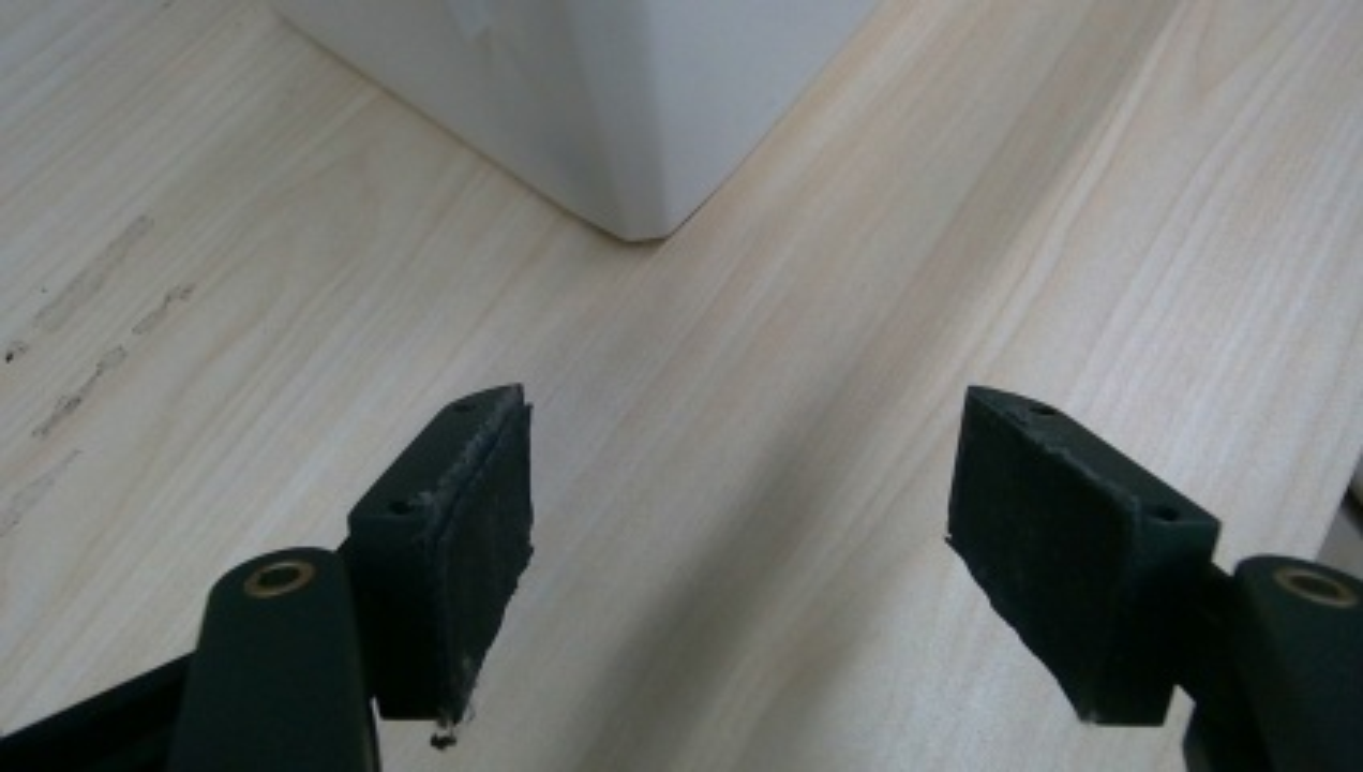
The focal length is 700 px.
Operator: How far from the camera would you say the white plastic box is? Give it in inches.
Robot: 5.2
